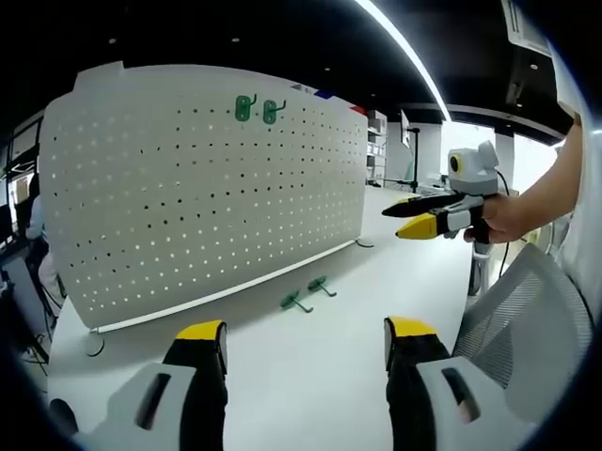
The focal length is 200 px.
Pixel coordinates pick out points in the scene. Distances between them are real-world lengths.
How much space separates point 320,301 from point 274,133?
300 mm

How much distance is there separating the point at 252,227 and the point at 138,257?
7.86 inches

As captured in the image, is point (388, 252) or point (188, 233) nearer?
point (188, 233)

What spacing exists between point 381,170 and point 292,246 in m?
4.468

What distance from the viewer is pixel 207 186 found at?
0.264m

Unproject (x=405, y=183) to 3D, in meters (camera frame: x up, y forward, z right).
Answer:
(0.506, 1.942, 1.126)

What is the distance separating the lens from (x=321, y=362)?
0.209 metres

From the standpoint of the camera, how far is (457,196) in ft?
0.764

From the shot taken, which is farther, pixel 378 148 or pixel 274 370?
pixel 378 148

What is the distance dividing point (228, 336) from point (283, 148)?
32.1 centimetres

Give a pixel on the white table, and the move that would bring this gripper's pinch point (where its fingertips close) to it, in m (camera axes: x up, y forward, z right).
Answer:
[321, 366], offset (-0.118, 0.077, 0.025)

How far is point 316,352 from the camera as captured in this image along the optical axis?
0.224 m

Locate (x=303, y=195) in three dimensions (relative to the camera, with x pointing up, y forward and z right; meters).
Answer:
(0.068, 0.398, 0.000)

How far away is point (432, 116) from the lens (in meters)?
3.777

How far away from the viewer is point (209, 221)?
0.921ft

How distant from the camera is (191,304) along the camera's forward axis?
285 mm

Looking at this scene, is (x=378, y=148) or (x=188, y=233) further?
(x=378, y=148)

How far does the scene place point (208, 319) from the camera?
26.6 cm
